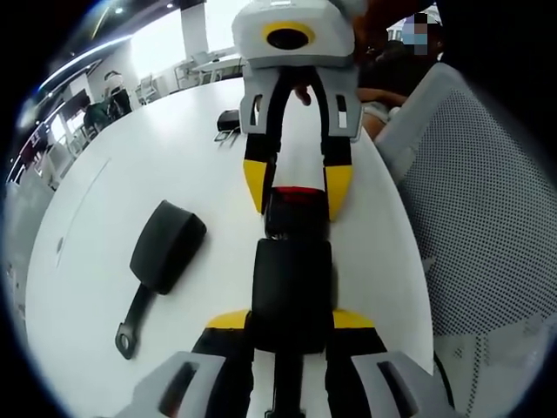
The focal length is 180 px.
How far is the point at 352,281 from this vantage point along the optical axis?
0.441 feet

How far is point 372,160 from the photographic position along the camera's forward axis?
0.698 ft

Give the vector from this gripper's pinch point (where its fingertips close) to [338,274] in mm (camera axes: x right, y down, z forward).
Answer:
(38, -16, 23)

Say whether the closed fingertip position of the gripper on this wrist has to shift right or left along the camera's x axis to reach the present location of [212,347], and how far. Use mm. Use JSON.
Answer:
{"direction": "left", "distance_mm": 37}

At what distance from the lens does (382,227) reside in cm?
16.0

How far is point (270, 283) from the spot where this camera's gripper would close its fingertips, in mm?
28

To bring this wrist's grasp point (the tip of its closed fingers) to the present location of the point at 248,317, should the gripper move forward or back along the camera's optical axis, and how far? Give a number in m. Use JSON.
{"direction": "back", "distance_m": 0.022}

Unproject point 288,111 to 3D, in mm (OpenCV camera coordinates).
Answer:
(3, -199, 289)

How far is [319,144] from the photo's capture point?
22.8cm

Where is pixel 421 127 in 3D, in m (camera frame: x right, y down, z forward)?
(0.177, -0.124, 0.171)

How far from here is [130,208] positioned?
17.8 cm

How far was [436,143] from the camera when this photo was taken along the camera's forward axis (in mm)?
154

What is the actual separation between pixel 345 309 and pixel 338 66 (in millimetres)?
187

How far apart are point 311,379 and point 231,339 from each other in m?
0.074

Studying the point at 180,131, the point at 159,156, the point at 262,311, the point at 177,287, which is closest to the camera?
the point at 262,311

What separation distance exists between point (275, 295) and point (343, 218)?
0.099 meters

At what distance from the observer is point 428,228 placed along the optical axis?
16.6 centimetres

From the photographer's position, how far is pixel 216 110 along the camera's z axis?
1.027 ft

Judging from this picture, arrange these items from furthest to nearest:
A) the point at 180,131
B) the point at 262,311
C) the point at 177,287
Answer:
the point at 180,131 > the point at 177,287 > the point at 262,311

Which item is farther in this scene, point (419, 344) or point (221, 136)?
point (221, 136)

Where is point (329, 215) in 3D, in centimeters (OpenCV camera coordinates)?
(3.6, -0.5, 15.5)

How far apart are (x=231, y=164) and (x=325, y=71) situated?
0.490ft

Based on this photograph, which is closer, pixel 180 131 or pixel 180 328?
pixel 180 328

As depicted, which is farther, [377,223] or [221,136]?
[221,136]

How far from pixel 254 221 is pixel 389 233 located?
0.128m

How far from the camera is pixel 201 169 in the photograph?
207mm

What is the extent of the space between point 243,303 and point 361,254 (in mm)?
104
